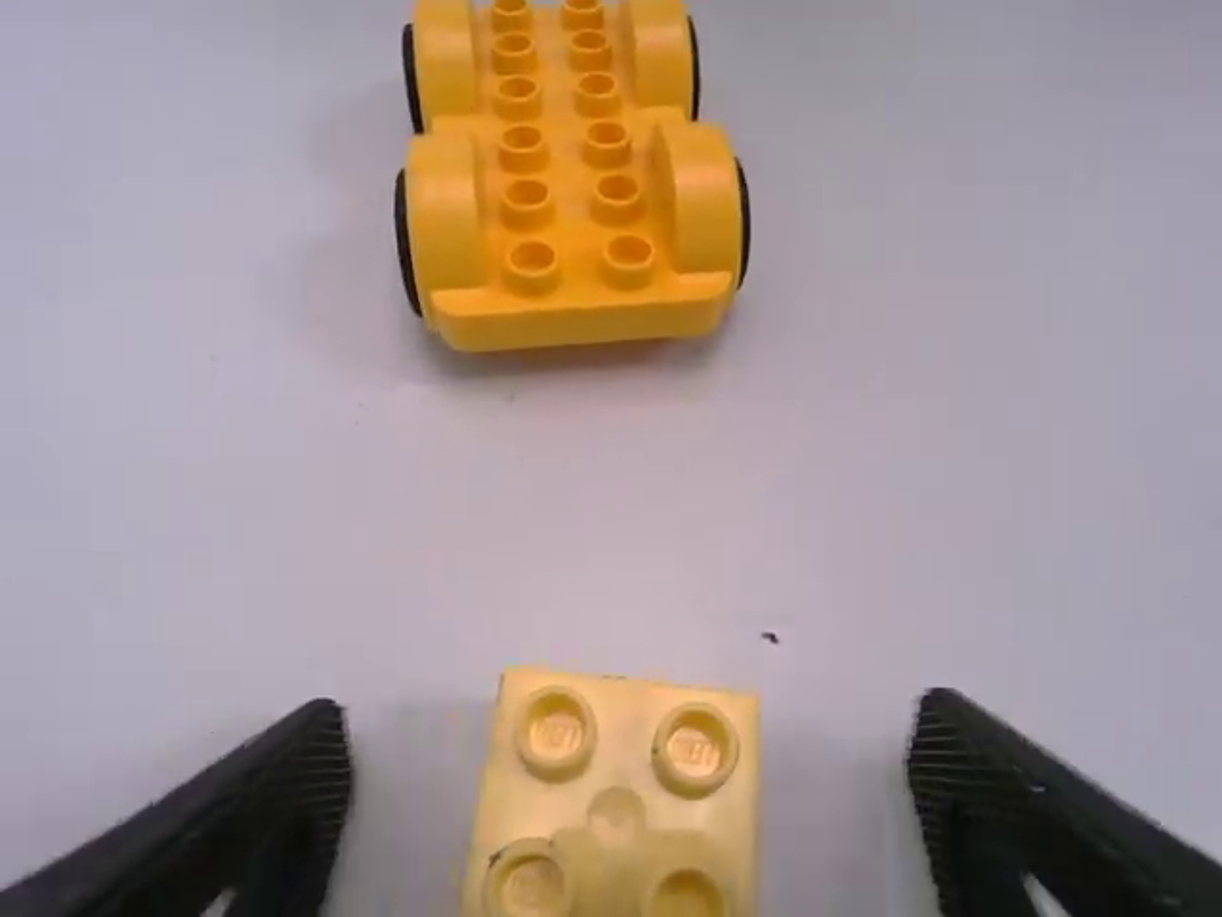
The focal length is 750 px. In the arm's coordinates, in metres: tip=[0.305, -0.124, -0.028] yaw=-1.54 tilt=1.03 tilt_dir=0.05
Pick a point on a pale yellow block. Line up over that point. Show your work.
Pale yellow block: at (615, 824)
Where the gripper would land: (631, 736)
Offset right in the image ≈ -0.001 m
Offset up in the image ≈ -0.011 m
Image right, in the arm's axes = (cos(yaw), sin(yaw)) = (cos(-1.54), sin(-1.54)) = (0.031, -1.000)
Image up, in the arm's axes = (-sin(yaw), cos(yaw)) = (1.000, 0.031)
Move = offset right · image right + offset up · image up = -0.001 · (0.031, -1.000) + (-0.011) · (1.000, 0.031) = (-0.011, 0.001) m
Target = tip + move = (0.305, -0.124) + (-0.011, 0.001) = (0.294, -0.123) m
Distance to move = √((-0.011)² + 0.001²) = 0.011 m
Already lined up (within 0.02 m)? 0.011 < 0.02, so yes
